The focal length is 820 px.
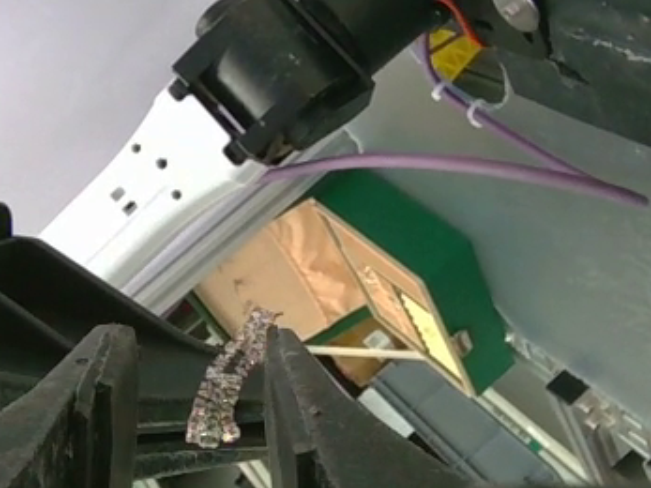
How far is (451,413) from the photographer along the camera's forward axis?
7.362 feet

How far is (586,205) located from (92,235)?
0.304m

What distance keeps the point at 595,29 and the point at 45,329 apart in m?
0.311

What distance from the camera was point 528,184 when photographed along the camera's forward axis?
0.575 meters

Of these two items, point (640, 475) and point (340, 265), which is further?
point (340, 265)

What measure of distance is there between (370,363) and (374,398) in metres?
0.119

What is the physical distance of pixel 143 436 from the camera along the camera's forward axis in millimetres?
151

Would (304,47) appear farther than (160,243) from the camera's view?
No

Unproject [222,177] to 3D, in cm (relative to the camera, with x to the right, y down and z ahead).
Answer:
(-5.6, -3.5, 43.0)

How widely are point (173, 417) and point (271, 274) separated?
0.788 metres

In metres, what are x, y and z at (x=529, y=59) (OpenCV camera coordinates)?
(0.108, -0.099, 0.450)

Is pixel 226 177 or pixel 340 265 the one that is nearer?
pixel 226 177

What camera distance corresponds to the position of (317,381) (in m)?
0.109

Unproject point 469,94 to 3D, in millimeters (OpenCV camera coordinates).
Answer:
(92, -97, 540)

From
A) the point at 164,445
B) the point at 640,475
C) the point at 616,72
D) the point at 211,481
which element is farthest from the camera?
the point at 211,481

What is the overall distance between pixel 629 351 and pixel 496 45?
0.304 metres

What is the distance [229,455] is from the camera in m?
0.158

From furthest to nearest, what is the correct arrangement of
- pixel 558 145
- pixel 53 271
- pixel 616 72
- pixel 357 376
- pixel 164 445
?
pixel 357 376
pixel 558 145
pixel 616 72
pixel 53 271
pixel 164 445

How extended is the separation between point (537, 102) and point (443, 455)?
183.2 cm

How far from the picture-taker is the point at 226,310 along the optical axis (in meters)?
0.937

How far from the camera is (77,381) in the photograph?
0.106 metres

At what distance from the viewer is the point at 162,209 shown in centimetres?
43.2

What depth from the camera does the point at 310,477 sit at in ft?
0.260
